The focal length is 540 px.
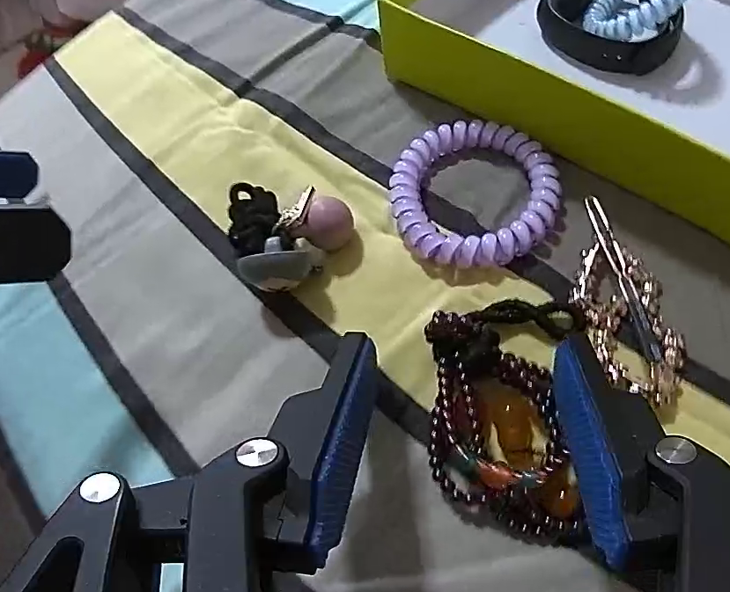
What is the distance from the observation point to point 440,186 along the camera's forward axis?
163mm

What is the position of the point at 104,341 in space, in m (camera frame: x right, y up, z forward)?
(-0.083, -0.017, 0.157)

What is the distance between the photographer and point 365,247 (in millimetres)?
157

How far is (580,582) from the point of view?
104 mm

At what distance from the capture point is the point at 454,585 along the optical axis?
0.11 meters

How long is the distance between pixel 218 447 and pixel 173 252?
0.07 meters

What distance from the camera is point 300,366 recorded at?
0.14 metres

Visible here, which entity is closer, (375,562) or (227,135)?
(375,562)

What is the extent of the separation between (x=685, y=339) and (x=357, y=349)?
3.35 inches

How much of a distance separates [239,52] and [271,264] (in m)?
0.13

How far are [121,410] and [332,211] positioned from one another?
0.282 ft

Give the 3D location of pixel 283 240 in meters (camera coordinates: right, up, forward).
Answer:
(-0.023, 0.015, 0.147)

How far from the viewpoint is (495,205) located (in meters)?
0.16

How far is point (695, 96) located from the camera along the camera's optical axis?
6.34 inches

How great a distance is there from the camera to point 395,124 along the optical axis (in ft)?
0.59

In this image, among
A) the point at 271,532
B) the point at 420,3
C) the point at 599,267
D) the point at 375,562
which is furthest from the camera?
the point at 420,3

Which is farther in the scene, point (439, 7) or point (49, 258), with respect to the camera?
point (439, 7)

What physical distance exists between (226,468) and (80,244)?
135 mm

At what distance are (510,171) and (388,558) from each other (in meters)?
0.12

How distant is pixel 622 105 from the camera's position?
124 mm

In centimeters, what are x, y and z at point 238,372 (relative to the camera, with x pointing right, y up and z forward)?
(-3.5, -2.1, 14.5)

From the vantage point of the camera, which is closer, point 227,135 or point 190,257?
point 190,257

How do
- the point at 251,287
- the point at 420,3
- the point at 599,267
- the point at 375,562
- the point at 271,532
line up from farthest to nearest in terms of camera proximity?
the point at 420,3 > the point at 251,287 > the point at 599,267 > the point at 375,562 > the point at 271,532
